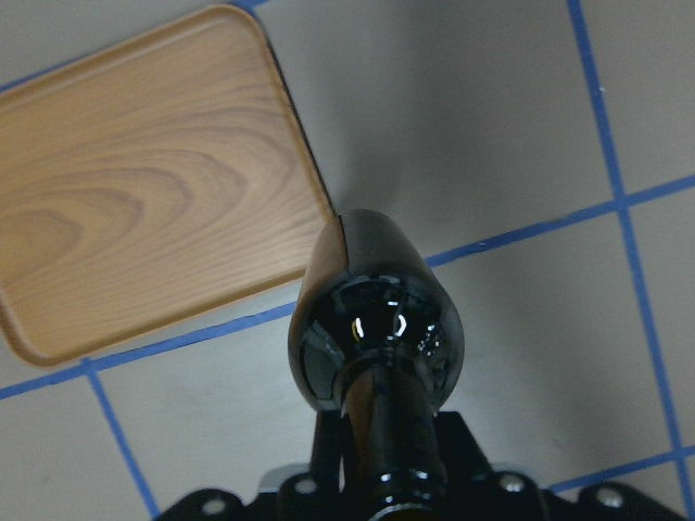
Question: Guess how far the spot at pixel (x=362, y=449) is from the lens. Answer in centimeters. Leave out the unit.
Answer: 13.3

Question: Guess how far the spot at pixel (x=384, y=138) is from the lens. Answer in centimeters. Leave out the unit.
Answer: 41.0

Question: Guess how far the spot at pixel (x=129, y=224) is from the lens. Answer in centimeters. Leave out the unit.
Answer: 42.5

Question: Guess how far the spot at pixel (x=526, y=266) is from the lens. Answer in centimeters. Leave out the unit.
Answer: 42.8

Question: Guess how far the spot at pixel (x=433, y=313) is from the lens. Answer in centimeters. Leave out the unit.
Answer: 19.5

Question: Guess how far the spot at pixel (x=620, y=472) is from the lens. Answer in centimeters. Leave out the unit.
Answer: 46.3

